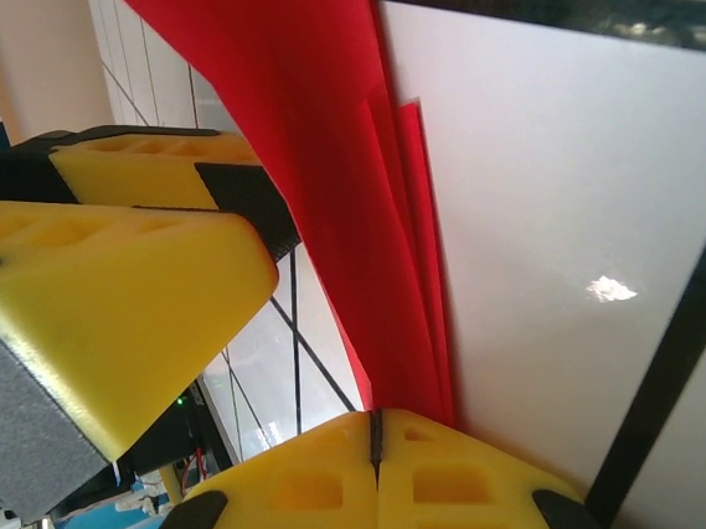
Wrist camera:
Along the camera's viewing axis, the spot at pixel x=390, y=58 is 79 mm out.
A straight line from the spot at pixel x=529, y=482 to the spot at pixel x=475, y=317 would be 24 mm long.
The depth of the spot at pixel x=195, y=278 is 79 mm.
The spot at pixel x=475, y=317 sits 77 mm from the camera.
